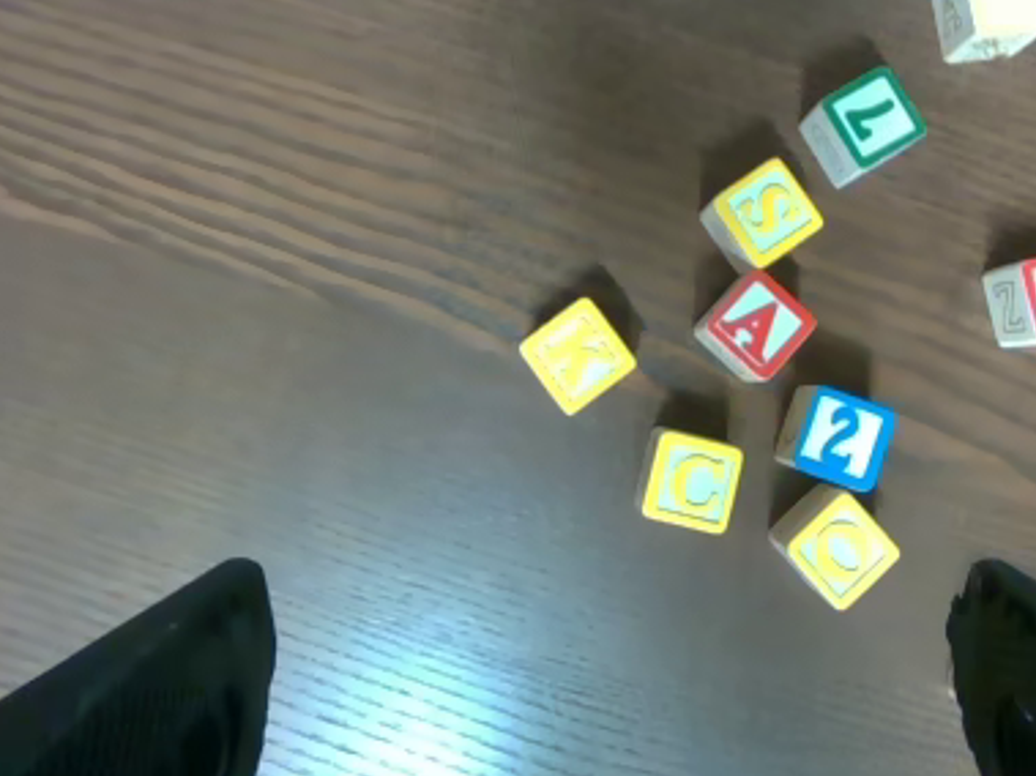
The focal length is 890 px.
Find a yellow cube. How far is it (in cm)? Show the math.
Location: (578, 353)
Edge pixels: (541, 383), (613, 329)
Span in the image = sqrt((613 - 541)^2 + (383 - 329)^2) = 90 px
Actual span: about 3.1 cm
Distance from the camera = focal length * actual span / span in the image = 890 * 3.1 / 90 = 30.7 cm
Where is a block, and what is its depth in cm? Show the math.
Location: (832, 542)
Edge pixels: (795, 505), (874, 584)
Span in the image = sqrt((874 - 795)^2 + (584 - 505)^2) = 112 px
Actual span: about 3.7 cm
Distance from the camera = focal length * actual span / span in the image = 890 * 3.7 / 112 = 29.4 cm
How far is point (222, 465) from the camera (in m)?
0.324
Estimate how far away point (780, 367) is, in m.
0.338
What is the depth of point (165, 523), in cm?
32.1
